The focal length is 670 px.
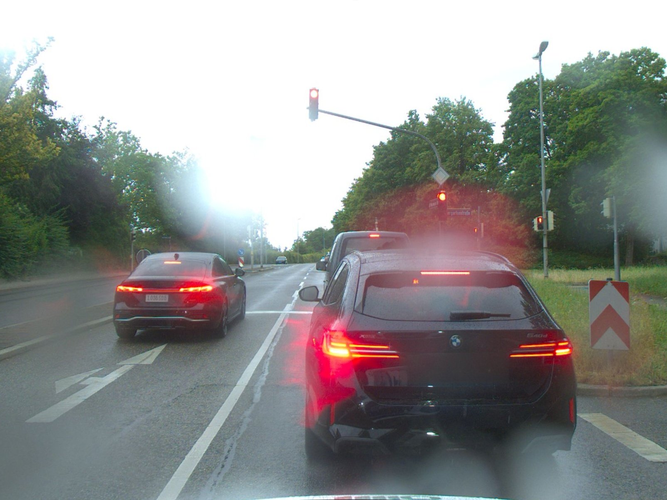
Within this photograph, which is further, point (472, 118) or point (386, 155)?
point (386, 155)

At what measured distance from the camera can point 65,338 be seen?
1150 centimetres

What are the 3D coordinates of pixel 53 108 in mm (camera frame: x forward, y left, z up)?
(37296, 15329, 7421)

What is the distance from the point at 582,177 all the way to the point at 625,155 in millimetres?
29448

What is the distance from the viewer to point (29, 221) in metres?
32.5

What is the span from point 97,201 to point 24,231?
492 inches

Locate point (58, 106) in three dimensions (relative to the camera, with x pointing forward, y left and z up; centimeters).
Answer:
(3852, 1554, 776)

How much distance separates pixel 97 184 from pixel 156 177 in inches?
1123

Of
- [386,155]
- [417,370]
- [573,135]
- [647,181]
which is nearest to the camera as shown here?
[417,370]

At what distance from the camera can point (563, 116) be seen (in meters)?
49.1

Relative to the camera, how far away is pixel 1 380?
319 inches

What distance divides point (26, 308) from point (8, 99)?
14.4 meters

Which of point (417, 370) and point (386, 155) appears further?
point (386, 155)

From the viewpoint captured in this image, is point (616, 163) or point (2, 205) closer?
point (616, 163)

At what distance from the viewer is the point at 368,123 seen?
19.8m

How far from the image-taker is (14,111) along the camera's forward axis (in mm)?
29077

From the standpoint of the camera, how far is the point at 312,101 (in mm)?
19125

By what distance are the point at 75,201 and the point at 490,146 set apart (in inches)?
1435

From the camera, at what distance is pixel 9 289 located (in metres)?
26.8

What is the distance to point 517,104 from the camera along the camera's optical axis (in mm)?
51216

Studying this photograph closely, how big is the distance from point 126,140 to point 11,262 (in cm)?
4393

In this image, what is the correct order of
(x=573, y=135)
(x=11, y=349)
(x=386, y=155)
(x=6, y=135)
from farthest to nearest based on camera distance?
(x=386, y=155) > (x=573, y=135) > (x=6, y=135) > (x=11, y=349)

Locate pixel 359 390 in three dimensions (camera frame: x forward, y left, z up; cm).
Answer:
(411, -16, -82)
